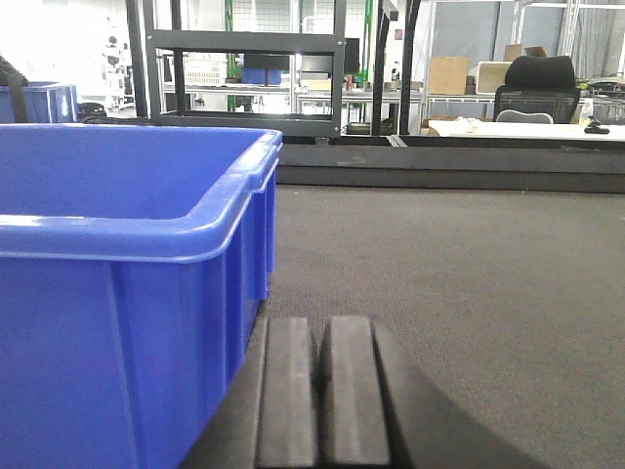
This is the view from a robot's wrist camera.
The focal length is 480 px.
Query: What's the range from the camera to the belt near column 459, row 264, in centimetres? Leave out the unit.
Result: 62.9
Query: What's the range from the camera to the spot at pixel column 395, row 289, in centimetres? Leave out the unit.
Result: 55.2
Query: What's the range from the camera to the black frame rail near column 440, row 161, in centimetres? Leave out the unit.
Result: 100.9
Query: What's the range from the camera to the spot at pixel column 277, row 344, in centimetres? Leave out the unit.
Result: 10.0
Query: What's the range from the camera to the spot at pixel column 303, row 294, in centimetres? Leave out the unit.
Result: 53.7
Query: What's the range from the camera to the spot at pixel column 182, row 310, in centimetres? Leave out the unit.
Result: 23.5
